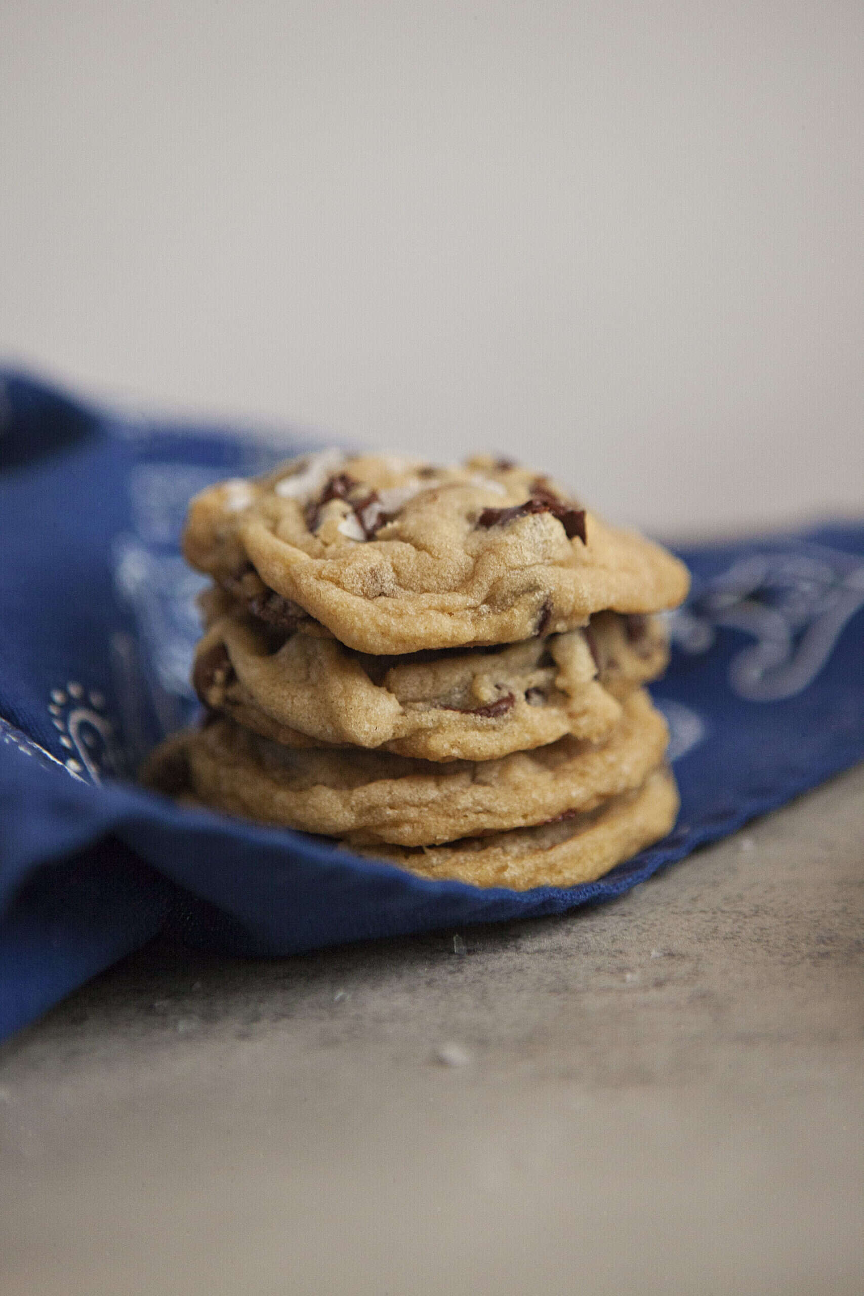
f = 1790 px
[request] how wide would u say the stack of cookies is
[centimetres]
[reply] 8.0 cm
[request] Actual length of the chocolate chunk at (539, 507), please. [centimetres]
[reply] 1.6 cm
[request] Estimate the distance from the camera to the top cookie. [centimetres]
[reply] 27.6 cm
